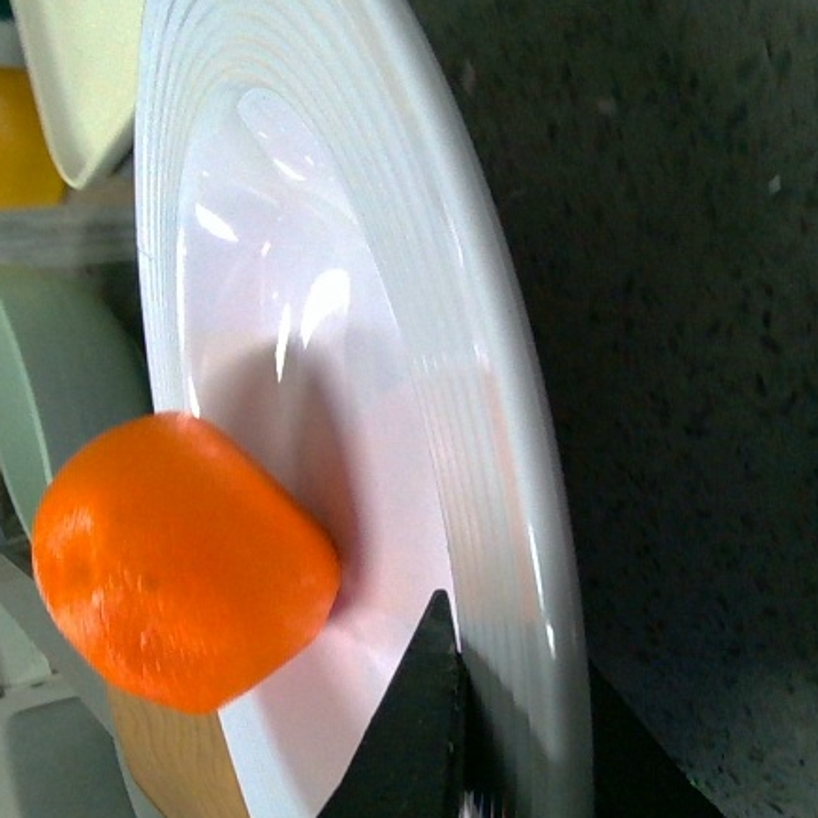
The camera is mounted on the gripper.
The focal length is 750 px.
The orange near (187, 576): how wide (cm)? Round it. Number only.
6

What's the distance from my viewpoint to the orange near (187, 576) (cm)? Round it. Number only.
15

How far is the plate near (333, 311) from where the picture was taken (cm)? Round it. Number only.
16

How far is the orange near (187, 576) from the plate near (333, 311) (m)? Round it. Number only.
0.06

